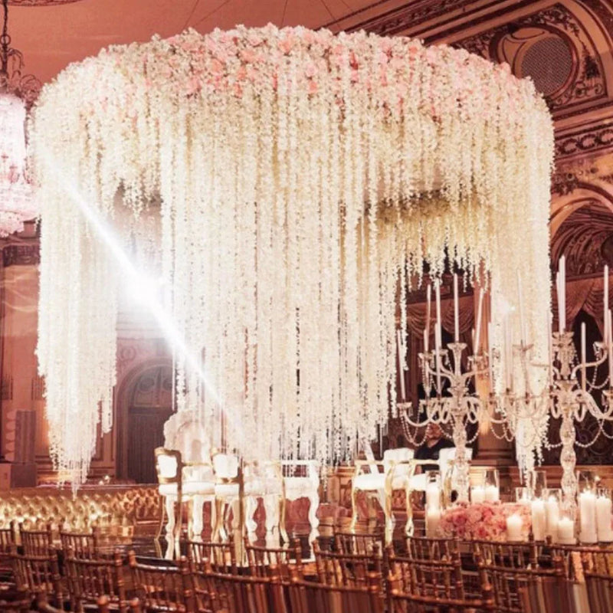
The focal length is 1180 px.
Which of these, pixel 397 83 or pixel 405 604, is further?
pixel 397 83

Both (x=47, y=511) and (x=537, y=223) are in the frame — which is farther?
(x=47, y=511)

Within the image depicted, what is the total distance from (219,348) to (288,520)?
5106 mm

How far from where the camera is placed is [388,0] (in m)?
11.0

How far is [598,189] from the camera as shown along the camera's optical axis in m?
10.6

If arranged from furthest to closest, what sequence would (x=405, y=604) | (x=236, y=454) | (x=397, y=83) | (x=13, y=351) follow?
(x=13, y=351), (x=236, y=454), (x=397, y=83), (x=405, y=604)

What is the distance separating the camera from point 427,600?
3.52 metres

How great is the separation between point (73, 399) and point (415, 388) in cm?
781

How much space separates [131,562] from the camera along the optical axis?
4762 mm

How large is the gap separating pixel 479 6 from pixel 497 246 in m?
3.22

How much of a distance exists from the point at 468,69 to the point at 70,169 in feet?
8.61

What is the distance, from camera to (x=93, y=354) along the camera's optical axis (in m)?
8.73

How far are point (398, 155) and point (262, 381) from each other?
175 cm

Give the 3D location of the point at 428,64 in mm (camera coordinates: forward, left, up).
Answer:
(7059, -734, 1452)

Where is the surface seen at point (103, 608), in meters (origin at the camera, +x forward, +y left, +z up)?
(3.58, 0.62, -0.92)

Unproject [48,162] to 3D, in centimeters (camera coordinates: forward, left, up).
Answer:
(763, 167, 94)

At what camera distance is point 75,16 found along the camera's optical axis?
38.2 feet

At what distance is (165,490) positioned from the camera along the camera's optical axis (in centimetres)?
941

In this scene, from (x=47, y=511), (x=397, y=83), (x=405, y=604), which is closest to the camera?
(x=405, y=604)

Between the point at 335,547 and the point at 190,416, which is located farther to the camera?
the point at 190,416

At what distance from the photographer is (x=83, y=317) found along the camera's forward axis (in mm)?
8539

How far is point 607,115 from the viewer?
10391 millimetres

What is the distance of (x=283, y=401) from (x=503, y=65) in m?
2.63
